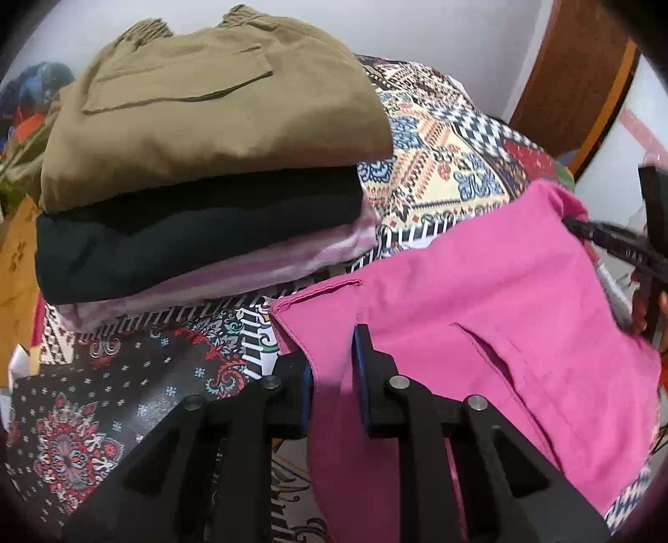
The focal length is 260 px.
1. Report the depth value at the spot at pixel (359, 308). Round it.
12 cm
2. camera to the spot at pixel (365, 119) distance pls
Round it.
11 cm
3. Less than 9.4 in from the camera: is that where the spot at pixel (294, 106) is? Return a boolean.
True
